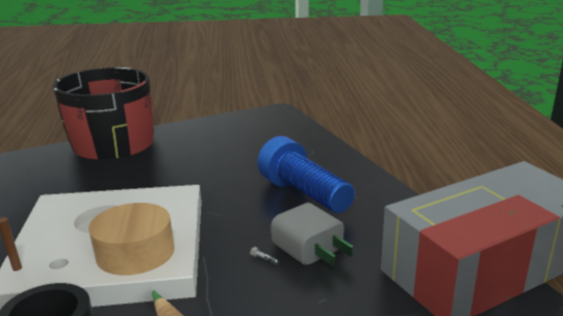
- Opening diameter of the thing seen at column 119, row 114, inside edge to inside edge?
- About 0.061 meters.
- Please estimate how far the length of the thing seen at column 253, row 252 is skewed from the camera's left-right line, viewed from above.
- About 40 deg.
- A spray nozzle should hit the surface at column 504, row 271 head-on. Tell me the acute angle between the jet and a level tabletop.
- About 0 deg.
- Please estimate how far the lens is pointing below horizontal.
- About 25 deg.
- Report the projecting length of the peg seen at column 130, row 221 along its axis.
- About 0.019 meters.
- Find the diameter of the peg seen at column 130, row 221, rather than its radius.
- About 0.039 meters.
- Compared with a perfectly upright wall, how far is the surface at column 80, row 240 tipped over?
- About 90 deg.
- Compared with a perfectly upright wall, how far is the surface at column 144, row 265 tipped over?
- About 0 deg.
